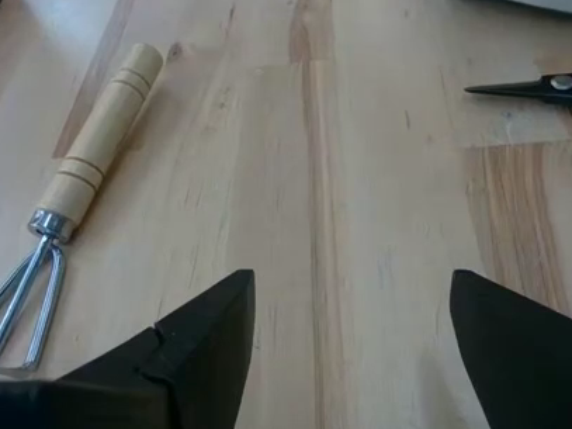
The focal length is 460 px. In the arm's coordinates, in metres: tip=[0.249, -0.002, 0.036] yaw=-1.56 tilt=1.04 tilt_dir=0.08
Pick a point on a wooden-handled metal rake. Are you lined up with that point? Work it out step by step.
Wooden-handled metal rake: pixel (56, 234)
Going straight down, the gripper lands at: (362, 351)
Gap right in the image ≈ -0.112 m
Gap up in the image ≈ 0.046 m
Image right, in the arm's axes = (cos(yaw), sin(yaw)) = (cos(-1.56), sin(-1.56)) = (0.011, -1.000)
Image up, in the arm's axes = (-sin(yaw), cos(yaw)) = (1.000, 0.011)
Move = gap right × image right + gap up × image up = -0.112 × (0.011, -1.000) + 0.046 × (1.000, 0.011) = (0.045, 0.113) m
New position = tip + move = (0.249, -0.002) + (0.045, 0.113) = (0.294, 0.111) m
Distance to move = √(0.045² + 0.113²) = 0.122 m
Lined up (within 0.02 m)? 0.122 ≥ 0.02, so no
